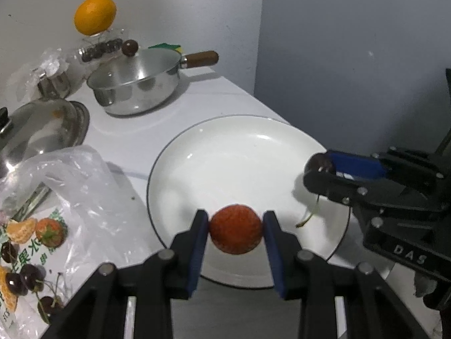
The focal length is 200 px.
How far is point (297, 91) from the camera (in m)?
0.443
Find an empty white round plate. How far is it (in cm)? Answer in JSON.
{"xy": [235, 157], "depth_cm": 22.9}
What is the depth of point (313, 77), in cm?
38.6
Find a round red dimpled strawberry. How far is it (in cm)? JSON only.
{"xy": [236, 234], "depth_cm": 10.6}
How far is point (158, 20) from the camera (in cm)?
44.5
